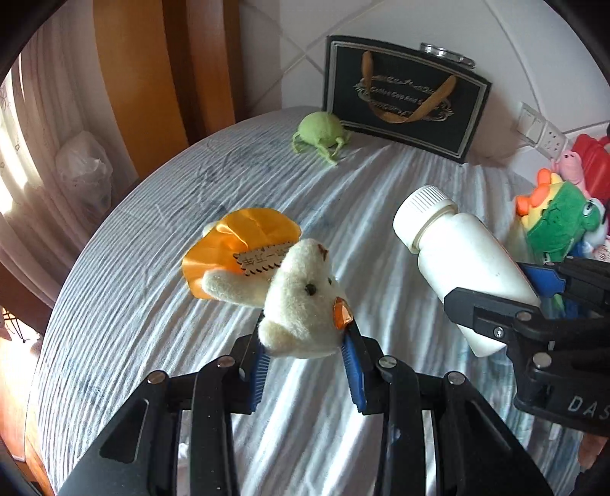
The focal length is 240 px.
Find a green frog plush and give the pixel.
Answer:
[557,222]

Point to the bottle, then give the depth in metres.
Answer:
(461, 263), 0.102 metres

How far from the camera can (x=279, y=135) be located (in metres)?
0.348

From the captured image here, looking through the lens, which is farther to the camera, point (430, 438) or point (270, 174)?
point (270, 174)

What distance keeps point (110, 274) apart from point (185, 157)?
22.3cm

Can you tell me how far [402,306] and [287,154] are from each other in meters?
0.252

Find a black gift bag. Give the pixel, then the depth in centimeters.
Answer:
(403, 99), 28.9 centimeters

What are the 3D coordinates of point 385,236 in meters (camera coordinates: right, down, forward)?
(0.081, -0.021, 0.221)

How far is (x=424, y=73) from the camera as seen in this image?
0.778ft

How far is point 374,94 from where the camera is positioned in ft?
0.988

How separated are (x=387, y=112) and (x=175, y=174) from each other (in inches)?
13.68

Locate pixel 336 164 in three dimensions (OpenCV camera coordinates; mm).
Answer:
(43, -124, 293)

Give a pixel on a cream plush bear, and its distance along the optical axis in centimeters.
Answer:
(300, 302), 9.0 centimeters

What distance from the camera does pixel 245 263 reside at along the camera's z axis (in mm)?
105

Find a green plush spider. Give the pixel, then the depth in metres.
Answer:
(320,133), 0.296 metres

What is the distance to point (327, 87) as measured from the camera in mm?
316

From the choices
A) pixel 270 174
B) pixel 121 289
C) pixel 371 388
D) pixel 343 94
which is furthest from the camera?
pixel 343 94

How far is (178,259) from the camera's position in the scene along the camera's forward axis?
0.201m

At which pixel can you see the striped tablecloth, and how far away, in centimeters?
(152,305), 17.2 centimeters

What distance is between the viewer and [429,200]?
0.121 m

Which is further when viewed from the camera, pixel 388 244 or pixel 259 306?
pixel 388 244

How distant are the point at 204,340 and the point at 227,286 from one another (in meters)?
0.090

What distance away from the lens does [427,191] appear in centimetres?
12.4
